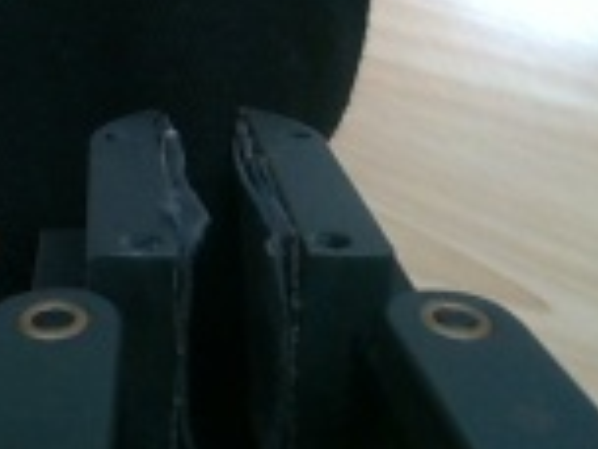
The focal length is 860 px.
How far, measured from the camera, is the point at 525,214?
0.290 metres

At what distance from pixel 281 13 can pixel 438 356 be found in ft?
0.194

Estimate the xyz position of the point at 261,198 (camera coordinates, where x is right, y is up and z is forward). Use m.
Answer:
(-0.004, 0.003, 0.090)

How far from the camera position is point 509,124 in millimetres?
305

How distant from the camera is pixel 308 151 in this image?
0.096 metres

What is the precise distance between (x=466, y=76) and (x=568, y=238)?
65 mm

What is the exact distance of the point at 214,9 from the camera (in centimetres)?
11.1

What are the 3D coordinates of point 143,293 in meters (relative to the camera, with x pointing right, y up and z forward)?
(-0.014, -0.006, 0.078)

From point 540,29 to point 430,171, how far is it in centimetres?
7.7

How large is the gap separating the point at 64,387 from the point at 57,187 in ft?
0.200

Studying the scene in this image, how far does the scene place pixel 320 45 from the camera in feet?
0.387

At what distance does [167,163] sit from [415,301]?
0.032 metres

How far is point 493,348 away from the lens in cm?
7.2

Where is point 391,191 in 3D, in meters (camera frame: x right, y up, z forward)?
(0.028, 0.011, 0.287)

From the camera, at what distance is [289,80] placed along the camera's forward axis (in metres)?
0.117

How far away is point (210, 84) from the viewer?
0.114 meters

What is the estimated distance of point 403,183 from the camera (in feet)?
0.949
